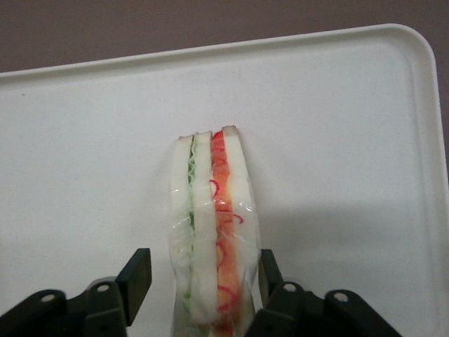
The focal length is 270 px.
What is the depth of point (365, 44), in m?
0.216
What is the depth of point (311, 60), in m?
0.217
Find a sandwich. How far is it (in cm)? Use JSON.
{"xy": [210, 210], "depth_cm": 14.7}
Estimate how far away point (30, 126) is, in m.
0.221
